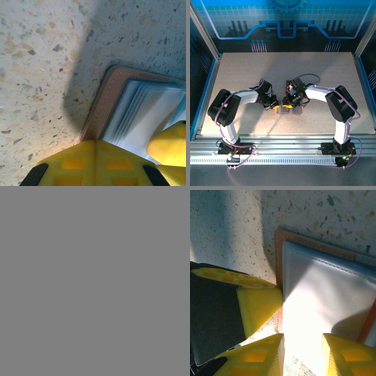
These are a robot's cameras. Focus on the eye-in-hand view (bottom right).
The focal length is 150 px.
* **fingertip-to-credit cards at (x=372, y=317) lateral offset:** Right 3.1 cm
* **depth of the credit cards at (x=372, y=317):** 6.7 cm
